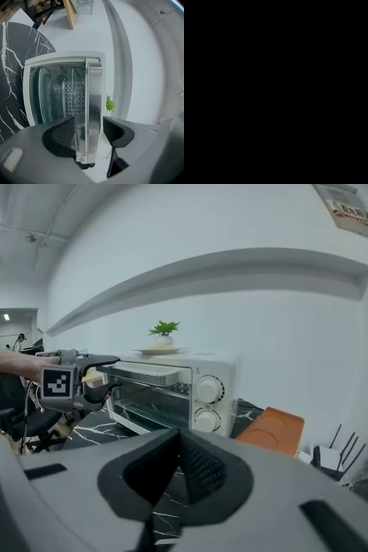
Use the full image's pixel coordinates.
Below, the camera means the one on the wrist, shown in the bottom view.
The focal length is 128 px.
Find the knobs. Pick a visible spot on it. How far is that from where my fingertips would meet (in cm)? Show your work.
Where the fingertips would meet: pixel (174, 425), depth ≈ 10.7 cm
Knobs: pixel (208, 388), depth ≈ 20.9 cm
Forward = object depth − fingertip depth = 20.9 − 10.7 = 10.2 cm
Right of the fingertips ≈ 5.1 cm
Down from the fingertips ≈ -1.4 cm
Total distance = √(forward² + right² + down²) = √(10.2² + 5.1² + (-1.4)²) = 11.5 cm
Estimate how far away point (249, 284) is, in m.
0.615
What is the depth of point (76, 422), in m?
1.408
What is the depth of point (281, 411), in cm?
36.5
